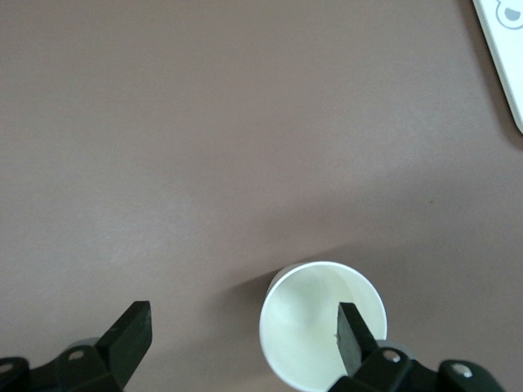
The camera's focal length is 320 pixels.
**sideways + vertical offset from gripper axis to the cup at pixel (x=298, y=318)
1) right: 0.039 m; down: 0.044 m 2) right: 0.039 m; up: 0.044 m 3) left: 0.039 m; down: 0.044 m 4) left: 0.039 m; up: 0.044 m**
1) right: 0.039 m; down: 0.044 m

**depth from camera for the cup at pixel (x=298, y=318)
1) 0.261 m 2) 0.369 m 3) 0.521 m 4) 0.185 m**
1) 0.261 m

